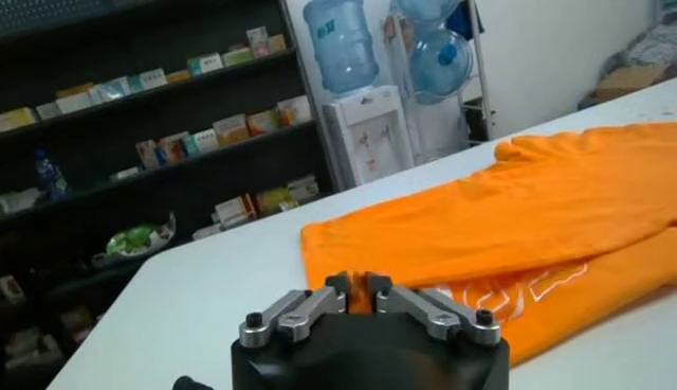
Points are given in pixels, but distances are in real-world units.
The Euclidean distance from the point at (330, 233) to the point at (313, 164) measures 1.4 m.
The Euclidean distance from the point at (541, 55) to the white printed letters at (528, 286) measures 2.2 m.
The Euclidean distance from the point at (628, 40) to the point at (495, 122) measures 1.0 m.
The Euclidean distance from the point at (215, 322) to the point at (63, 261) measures 1.8 m.
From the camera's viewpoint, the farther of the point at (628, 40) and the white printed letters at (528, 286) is the point at (628, 40).
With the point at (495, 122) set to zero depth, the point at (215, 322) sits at -1.7 m.
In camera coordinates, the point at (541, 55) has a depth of 2.0 m.
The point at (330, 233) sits 0.5 m from the camera.
